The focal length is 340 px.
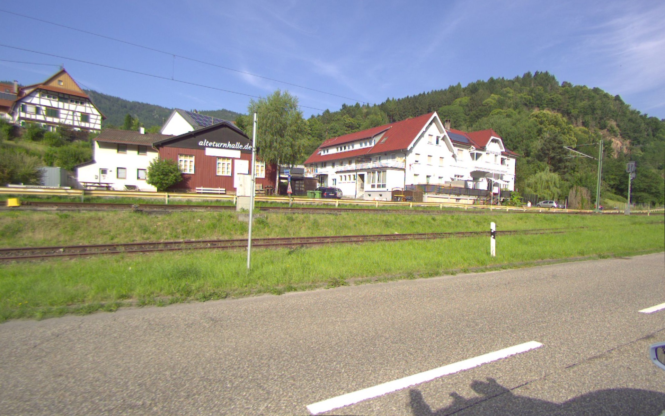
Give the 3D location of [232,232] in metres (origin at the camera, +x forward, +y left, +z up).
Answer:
(13.17, 3.94, -0.80)

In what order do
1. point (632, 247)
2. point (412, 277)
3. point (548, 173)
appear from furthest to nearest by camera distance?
point (548, 173) > point (632, 247) > point (412, 277)

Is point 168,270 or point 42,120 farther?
point 42,120

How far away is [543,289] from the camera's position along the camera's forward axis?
21.8ft

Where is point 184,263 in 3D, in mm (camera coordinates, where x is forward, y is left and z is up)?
(7871, 3469, -1168)

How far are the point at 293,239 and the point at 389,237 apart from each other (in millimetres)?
3606

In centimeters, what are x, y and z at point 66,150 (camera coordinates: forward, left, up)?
(3899, 3074, 655)

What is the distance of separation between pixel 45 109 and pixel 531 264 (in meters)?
69.4

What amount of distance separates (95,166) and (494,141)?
53782mm

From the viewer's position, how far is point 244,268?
683cm

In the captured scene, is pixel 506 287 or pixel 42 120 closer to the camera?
pixel 506 287

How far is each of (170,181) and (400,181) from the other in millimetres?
26891

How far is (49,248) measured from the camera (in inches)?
368

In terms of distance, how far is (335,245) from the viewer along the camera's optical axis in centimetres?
1113

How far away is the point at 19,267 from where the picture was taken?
22.8 ft

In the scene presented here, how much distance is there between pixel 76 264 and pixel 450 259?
8.82 meters

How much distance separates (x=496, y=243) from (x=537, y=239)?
2.81 metres

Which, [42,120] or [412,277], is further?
[42,120]

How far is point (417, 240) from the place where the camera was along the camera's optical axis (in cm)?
1255

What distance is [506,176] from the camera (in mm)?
57575

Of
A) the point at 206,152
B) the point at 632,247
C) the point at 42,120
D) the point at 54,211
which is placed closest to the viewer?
the point at 54,211

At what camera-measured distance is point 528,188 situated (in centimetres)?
7702

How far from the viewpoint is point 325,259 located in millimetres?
8580
